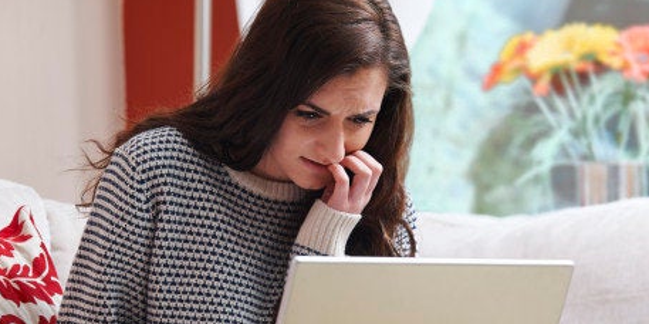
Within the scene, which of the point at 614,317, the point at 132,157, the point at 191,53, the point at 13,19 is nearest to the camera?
the point at 132,157

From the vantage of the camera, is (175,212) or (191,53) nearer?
(175,212)

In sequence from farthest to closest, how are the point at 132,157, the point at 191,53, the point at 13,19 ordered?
the point at 191,53 > the point at 13,19 > the point at 132,157

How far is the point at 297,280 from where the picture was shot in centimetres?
176

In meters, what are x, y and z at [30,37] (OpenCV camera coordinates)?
(-0.60, -0.25, 4.07)

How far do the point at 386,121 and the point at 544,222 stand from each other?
0.80 metres

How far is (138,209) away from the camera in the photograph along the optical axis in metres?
2.37

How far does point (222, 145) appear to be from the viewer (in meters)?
2.51

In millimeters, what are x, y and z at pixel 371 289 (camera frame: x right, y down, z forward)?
(43, 116, 1823)

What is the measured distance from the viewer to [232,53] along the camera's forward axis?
2561mm

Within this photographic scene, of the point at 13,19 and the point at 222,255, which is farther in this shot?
the point at 13,19

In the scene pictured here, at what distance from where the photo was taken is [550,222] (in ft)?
11.0

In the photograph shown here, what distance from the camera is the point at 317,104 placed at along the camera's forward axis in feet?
7.79

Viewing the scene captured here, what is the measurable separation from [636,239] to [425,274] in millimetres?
1415

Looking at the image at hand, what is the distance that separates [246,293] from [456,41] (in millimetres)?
3194

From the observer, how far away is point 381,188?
2.65 metres

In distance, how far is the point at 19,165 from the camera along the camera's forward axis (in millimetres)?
4025

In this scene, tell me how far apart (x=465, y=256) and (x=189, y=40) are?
1.83 metres

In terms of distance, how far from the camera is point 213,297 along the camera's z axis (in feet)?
7.97

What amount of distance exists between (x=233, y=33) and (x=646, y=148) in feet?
3.94

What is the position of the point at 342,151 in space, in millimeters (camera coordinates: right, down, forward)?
(22, -13, 2428)

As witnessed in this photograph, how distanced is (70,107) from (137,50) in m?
0.60
